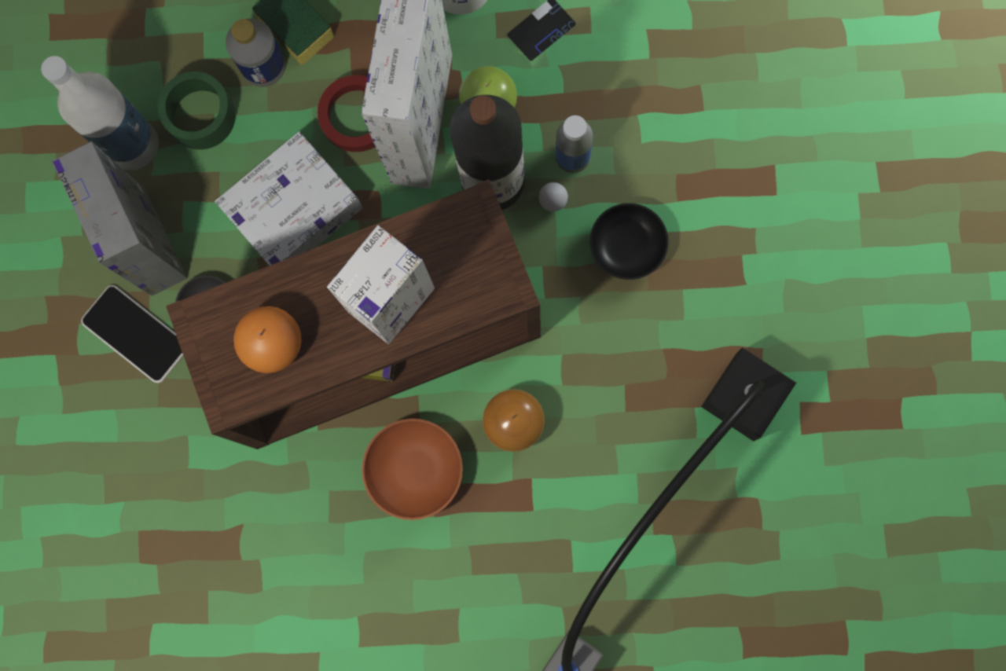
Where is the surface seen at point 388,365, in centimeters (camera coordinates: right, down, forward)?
(-13.5, 3.6, 156.0)

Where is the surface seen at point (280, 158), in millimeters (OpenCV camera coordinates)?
(-303, -241, 1796)

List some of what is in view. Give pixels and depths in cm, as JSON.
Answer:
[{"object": "sponge", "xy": [295, 26], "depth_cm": 184.1}, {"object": "bottle", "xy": [102, 115], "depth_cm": 166.6}]

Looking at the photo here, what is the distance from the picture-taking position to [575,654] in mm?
1678

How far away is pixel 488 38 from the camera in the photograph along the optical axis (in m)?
1.87

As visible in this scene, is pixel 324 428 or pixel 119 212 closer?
pixel 119 212

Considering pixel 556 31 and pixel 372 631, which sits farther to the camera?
pixel 556 31

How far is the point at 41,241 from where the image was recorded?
6.055 feet

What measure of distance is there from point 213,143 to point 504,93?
41.6cm

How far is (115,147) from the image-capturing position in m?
1.76

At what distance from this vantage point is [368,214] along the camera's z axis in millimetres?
1837

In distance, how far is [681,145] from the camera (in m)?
1.84

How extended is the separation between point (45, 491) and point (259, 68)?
25.37 inches

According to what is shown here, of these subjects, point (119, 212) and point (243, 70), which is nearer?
point (119, 212)

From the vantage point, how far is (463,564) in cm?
175.7

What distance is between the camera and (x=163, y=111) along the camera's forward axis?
1.82 meters

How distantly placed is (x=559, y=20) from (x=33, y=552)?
1032 millimetres

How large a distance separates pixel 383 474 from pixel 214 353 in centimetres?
32.3
